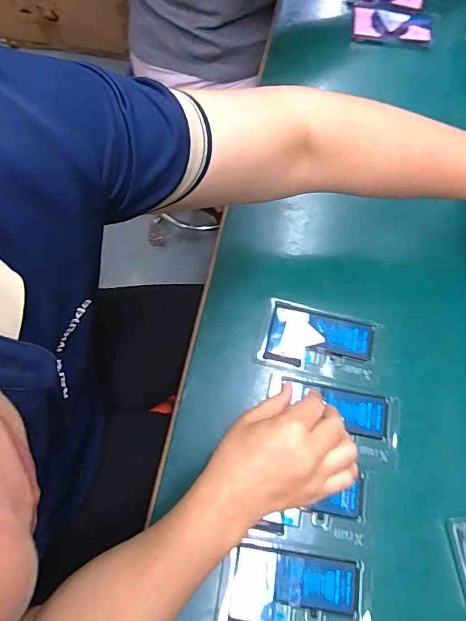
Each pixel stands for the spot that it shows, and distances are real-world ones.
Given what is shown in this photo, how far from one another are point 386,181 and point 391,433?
23.4 centimetres

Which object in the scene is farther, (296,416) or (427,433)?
(427,433)

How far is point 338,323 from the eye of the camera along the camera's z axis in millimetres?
453

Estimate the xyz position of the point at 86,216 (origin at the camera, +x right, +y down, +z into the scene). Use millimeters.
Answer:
(-86, -55, 250)

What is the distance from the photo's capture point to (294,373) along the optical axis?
42.9 centimetres

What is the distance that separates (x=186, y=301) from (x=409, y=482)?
41.4cm

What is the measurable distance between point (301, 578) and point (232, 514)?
4.35 inches

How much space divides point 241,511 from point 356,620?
151 mm

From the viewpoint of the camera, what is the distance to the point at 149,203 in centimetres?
29.6

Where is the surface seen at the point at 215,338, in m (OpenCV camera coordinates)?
(-0.018, 0.029, 0.453)

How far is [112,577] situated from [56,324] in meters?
0.197

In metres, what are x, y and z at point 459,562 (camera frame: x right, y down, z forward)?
(0.195, 0.217, 0.368)

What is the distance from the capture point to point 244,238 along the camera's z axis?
0.492 meters

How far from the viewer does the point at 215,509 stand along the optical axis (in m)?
0.317

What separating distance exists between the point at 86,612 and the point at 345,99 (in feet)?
1.455

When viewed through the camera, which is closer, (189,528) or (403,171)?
(189,528)

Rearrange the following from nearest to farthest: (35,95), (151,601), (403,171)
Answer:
1. (35,95)
2. (151,601)
3. (403,171)

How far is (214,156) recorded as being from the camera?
0.298m

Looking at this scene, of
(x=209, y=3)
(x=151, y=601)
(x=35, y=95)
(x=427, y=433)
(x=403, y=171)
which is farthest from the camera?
(x=209, y=3)

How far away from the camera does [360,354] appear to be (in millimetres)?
439

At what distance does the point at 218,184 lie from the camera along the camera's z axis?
325 mm

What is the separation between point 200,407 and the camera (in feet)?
1.379

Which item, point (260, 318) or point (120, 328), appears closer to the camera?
point (260, 318)
